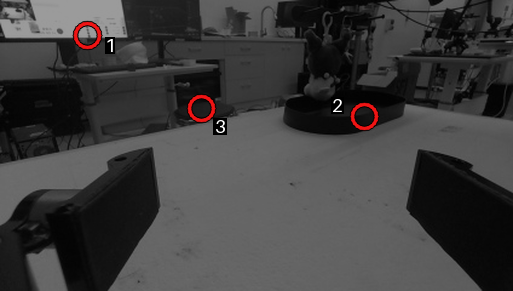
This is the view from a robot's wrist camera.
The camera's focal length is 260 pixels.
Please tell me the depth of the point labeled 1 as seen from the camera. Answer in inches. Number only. 56.6
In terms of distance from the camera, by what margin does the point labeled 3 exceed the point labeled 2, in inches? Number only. 38.8
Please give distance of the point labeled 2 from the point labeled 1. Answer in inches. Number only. 63.0
